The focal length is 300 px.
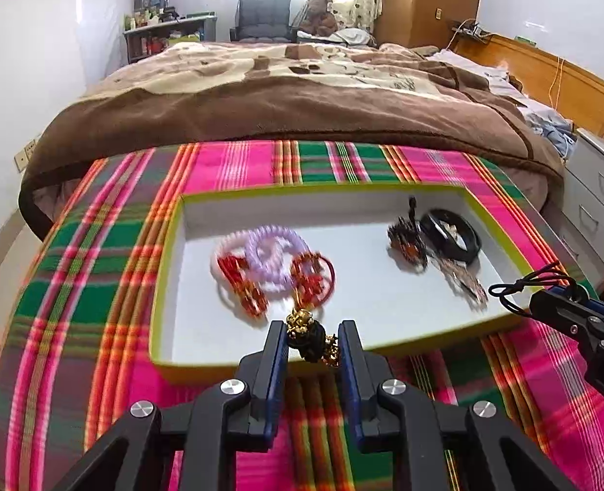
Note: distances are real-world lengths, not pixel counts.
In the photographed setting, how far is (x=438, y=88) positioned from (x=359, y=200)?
107.1cm

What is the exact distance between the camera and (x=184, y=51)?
1111 mm

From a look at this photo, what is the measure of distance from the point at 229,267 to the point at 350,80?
881 millimetres

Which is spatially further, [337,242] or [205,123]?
[205,123]

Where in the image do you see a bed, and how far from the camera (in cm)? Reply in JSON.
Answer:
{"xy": [299, 106], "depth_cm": 66.7}

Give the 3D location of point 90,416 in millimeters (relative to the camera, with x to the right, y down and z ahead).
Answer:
(-133, 105, 129)

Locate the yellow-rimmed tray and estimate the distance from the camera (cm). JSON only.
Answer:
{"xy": [162, 281], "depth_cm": 17.6}

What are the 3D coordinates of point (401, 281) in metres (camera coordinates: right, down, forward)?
(0.077, 0.028, 0.222)

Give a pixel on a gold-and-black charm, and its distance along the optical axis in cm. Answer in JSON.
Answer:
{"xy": [304, 333], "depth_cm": 11.4}

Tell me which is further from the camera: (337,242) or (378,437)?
(337,242)

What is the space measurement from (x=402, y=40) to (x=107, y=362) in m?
2.469

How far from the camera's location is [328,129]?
2.126ft

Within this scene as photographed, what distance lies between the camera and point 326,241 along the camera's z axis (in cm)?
24.9

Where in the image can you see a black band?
(455, 235)

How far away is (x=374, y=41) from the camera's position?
217.8cm

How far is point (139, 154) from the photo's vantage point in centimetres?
34.7

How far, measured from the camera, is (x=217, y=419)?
0.203 ft

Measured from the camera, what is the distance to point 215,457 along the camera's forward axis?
0.049 metres

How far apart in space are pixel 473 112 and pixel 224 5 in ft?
8.168

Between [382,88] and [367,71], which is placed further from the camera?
[367,71]

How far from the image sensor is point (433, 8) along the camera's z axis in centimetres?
150.4
